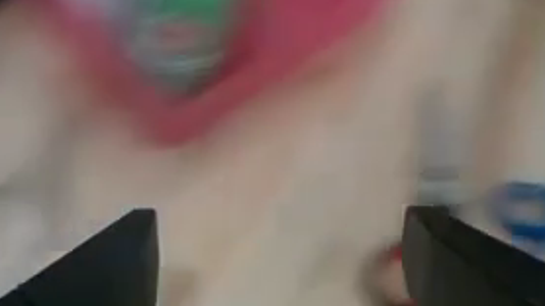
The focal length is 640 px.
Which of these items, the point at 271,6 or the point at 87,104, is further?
the point at 271,6

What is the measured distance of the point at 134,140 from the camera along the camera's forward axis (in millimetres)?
397

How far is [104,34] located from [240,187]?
0.410 feet

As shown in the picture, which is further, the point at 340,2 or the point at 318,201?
the point at 340,2

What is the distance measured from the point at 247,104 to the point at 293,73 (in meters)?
0.046

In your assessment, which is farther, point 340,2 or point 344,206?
point 340,2

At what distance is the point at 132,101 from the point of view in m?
0.379

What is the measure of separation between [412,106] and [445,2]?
4.91 inches

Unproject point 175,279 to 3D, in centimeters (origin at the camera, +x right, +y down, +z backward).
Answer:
(-5.6, 7.1, -36.1)

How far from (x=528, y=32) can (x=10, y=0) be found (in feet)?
1.379

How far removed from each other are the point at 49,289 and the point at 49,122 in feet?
1.108

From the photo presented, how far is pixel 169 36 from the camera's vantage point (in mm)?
327

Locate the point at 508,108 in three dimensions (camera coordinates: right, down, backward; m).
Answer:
(0.181, -0.035, -0.499)

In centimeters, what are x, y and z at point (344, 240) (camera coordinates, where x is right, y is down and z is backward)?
(4.4, 5.4, -40.2)

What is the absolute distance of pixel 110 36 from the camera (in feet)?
1.178

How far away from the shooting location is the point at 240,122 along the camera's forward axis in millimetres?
426

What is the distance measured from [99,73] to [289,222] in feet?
0.508

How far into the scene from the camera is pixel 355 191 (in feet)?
1.388

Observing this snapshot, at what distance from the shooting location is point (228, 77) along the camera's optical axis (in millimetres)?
427

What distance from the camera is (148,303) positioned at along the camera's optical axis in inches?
3.74

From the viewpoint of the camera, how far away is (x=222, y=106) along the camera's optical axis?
404 mm
